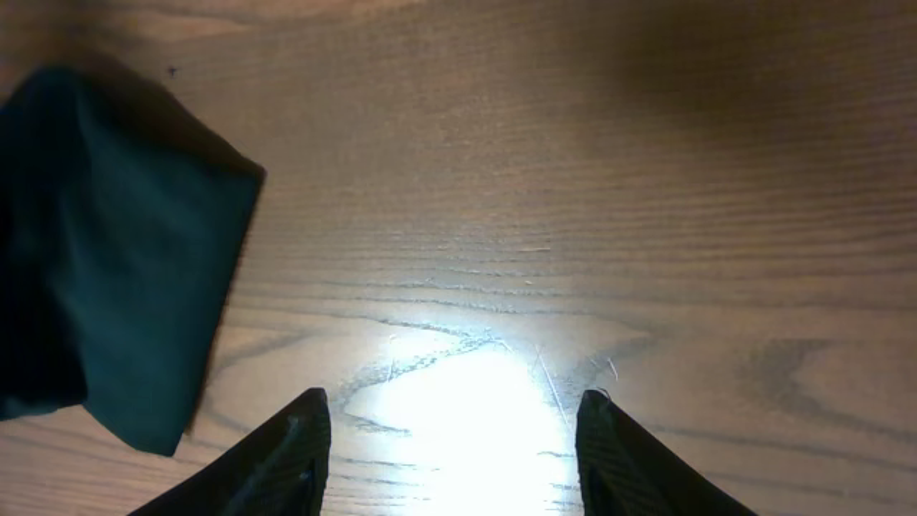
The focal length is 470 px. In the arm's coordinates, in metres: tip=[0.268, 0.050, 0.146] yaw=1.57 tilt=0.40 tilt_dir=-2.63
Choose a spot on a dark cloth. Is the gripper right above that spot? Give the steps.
Dark cloth: pixel (125, 215)
Spot straight below the gripper: (515, 297)
Gap right in the image ≈ -0.232 m
Gap up in the image ≈ 0.043 m
Image right, in the arm's axes = (cos(yaw), sin(yaw)) = (cos(1.57), sin(1.57)) = (0.001, 1.000)
Image up, in the arm's axes = (-sin(yaw), cos(yaw)) = (-1.000, 0.001)
Move = gap right × image right + gap up × image up = -0.232 × (0.001, 1.000) + 0.043 × (-1.000, 0.001) = (-0.043, -0.232) m
New position = tip + move = (0.268, 0.050) + (-0.043, -0.232) = (0.225, -0.182) m
Length of the move = √((-0.043)² + (-0.232)²) = 0.236 m
Lined up (within 0.02 m)? 0.236 ≥ 0.02, so no
